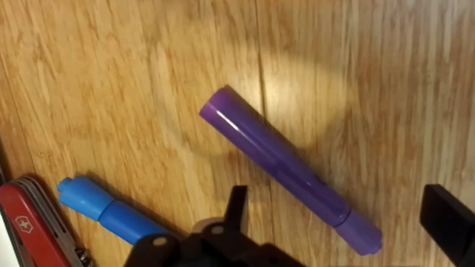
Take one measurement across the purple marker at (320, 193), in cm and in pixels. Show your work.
Actual span ~ 12.5 cm
Endpoints: (210, 98), (381, 246)
Apparent span = sqrt((381 - 210)**2 + (246 - 98)**2) = 226 px
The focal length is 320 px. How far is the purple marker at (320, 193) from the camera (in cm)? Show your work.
Distance = focal length * actual span / apparent span = 320 * 12.5 / 226 = 17.7 cm
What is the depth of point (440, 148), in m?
0.176
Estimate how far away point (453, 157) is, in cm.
17.7
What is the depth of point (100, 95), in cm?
18.1
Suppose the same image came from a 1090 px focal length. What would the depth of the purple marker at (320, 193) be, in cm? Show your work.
Distance = focal length * actual span / apparent span = 1090 * 12.5 / 226 = 60.3 cm
